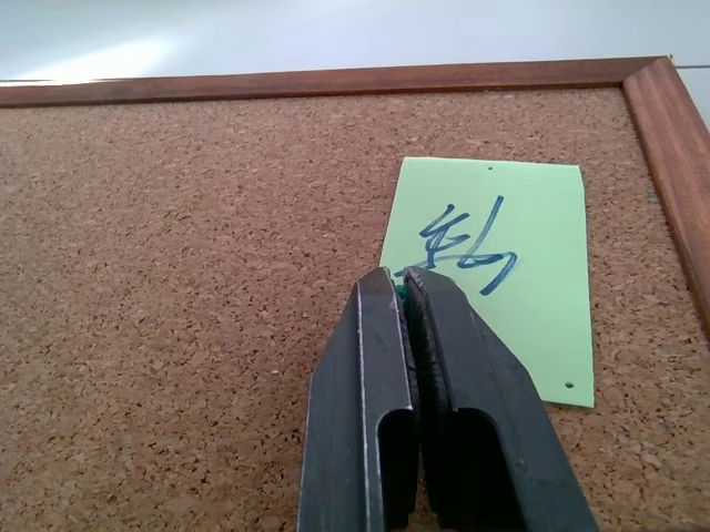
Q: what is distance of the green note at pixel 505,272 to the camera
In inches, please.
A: Somewhere near 4.3 in.
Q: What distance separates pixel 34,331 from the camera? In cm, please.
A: 11.9 cm or so.
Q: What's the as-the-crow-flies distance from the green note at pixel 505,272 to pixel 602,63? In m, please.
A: The distance is about 0.109 m.
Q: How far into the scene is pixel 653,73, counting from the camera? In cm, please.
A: Looks like 15.3 cm.
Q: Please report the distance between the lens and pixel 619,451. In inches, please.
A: Somewhere near 3.2 in.
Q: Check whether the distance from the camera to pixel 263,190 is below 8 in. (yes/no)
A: Yes.
